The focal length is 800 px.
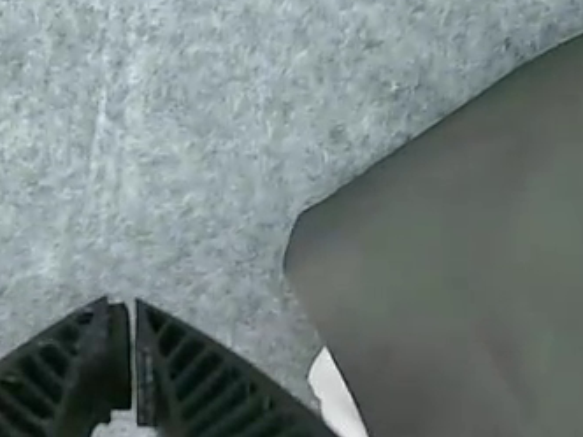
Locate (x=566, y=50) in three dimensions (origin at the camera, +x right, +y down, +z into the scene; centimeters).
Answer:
(8.1, -5.0, 25.3)

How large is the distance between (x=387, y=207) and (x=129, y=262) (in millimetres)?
80

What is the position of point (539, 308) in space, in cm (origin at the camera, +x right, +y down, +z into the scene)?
(7.1, 2.6, 24.5)

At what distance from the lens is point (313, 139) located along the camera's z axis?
0.810 feet

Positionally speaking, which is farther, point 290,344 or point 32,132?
point 290,344

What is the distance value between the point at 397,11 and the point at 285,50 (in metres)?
0.035

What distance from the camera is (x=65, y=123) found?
228mm

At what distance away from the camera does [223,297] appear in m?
0.256

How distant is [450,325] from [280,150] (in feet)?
0.236

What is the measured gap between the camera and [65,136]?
0.752ft

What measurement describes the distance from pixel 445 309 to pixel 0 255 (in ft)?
0.439

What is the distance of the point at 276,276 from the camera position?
25.8 centimetres

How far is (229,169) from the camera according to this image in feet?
0.800

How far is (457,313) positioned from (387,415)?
0.037m

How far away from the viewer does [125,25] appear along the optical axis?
0.734ft

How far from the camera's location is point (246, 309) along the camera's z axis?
0.852 feet

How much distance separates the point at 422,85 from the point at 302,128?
1.51 inches

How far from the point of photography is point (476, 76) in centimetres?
25.3

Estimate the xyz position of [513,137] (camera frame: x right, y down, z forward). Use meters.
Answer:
(0.063, -0.023, 0.242)
